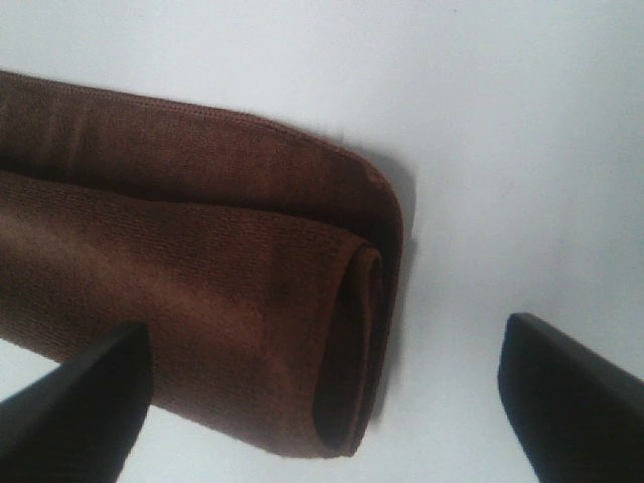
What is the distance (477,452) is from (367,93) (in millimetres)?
135

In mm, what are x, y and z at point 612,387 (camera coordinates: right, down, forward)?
(48, 27, 84)

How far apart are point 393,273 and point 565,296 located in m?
0.06

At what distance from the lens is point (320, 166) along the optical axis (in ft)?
0.63

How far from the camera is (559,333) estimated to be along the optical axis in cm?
10.6

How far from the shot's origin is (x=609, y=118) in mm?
169

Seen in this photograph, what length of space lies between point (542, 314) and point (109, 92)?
0.19 metres

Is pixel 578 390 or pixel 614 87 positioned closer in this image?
pixel 578 390

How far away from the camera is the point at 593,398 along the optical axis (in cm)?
8.5

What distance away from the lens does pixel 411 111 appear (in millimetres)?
186

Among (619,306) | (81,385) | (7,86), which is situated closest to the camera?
(81,385)

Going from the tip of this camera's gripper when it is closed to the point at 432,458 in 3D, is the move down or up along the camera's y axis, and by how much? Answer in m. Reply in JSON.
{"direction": "down", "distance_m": 0.052}

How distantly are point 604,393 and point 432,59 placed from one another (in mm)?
134

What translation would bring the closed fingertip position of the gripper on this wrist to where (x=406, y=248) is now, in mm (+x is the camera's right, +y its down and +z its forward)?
(31, -23, 65)

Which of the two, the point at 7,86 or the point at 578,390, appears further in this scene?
the point at 7,86

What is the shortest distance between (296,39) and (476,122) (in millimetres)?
77

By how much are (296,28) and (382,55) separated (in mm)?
37

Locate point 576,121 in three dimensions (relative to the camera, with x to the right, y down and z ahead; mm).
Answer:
(86, -35, 171)

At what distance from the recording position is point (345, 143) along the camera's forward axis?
192 mm

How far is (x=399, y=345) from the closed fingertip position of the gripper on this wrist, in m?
0.07

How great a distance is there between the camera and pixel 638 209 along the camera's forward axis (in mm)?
166

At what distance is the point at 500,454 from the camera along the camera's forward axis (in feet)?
0.58

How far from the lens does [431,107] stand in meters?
0.18

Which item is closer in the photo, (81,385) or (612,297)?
(81,385)

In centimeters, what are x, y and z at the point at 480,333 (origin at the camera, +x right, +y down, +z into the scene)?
(5.6, 3.8, 17.8)

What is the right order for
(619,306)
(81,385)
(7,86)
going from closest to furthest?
(81,385) < (619,306) < (7,86)

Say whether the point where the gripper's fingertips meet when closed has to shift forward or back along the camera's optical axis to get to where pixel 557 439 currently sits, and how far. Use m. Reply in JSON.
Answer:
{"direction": "back", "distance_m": 0.024}
